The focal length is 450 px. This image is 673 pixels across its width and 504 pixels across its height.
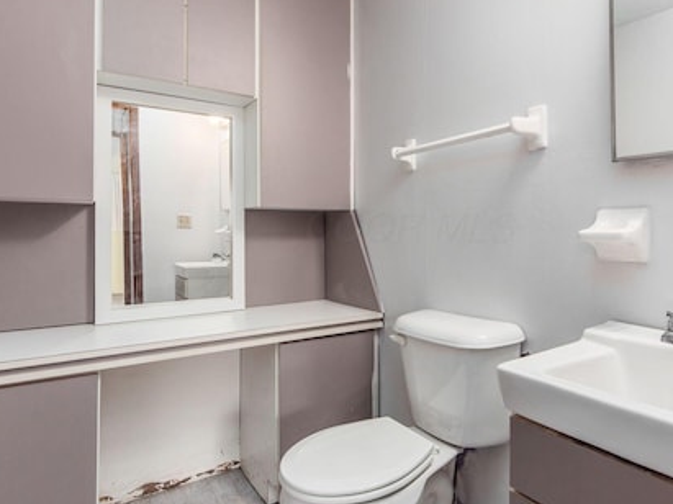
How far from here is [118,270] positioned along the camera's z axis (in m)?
1.94

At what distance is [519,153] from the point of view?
4.17 feet

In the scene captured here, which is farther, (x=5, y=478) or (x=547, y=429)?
(x=5, y=478)

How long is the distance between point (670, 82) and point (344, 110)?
144cm

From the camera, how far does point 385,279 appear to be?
1934mm

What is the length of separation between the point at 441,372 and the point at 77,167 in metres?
1.37

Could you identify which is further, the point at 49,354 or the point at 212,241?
the point at 212,241

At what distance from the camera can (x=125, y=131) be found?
1.93 m

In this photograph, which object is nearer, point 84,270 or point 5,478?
point 5,478

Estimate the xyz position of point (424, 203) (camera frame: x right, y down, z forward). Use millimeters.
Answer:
(345, -187, 1679)

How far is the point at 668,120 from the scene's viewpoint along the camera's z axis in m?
0.89

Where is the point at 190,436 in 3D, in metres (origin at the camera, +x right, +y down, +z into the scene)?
(-0.60, 0.79, 2.14)

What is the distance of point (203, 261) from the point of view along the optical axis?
212 centimetres

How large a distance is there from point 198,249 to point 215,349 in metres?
0.57

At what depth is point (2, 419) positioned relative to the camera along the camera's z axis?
1424mm

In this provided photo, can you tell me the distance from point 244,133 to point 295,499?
1.49 meters

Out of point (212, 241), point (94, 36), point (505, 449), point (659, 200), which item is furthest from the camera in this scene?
point (212, 241)

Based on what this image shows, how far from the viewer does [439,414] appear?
136 cm

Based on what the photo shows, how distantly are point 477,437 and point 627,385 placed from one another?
497mm

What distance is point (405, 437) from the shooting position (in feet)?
4.53

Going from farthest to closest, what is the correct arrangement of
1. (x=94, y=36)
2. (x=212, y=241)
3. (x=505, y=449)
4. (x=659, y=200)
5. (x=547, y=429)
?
(x=212, y=241) > (x=94, y=36) > (x=505, y=449) > (x=659, y=200) > (x=547, y=429)

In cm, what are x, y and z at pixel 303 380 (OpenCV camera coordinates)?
(-11, 49, 182)

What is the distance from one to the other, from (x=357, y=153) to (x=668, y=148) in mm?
1400
